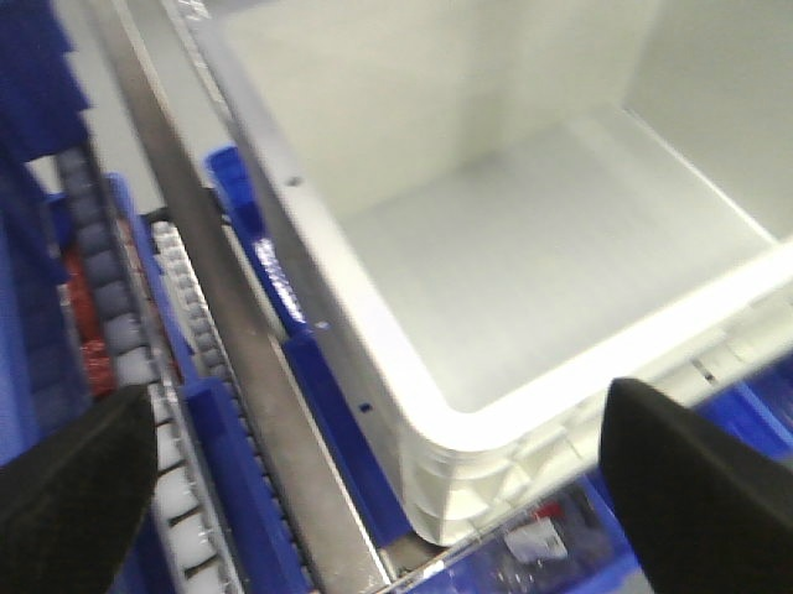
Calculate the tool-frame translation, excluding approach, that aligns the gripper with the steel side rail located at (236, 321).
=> Left: 10.5 cm, down: 13.5 cm.
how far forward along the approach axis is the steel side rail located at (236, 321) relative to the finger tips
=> 31.9 cm.
